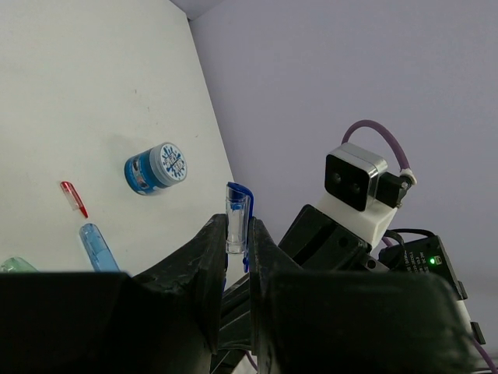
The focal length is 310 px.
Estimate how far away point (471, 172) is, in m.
0.631
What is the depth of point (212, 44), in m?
0.840
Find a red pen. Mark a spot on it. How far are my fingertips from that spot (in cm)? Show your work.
Where the fingertips would meet: pixel (236, 224), depth ≈ 14.9 cm
Red pen: pixel (70, 191), depth ≈ 36.4 cm
Ahead = object depth - fingertip depth = 36.4 - 14.9 = 21.5 cm
Right of the fingertips ≈ -20.8 cm
Down from the fingertips ≈ -1.5 cm
Straight-line distance = sqrt(ahead^2 + right^2 + down^2) = sqrt(21.5^2 + (-20.8)^2 + (-1.5)^2) = 30.0 cm
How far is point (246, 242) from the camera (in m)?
0.148
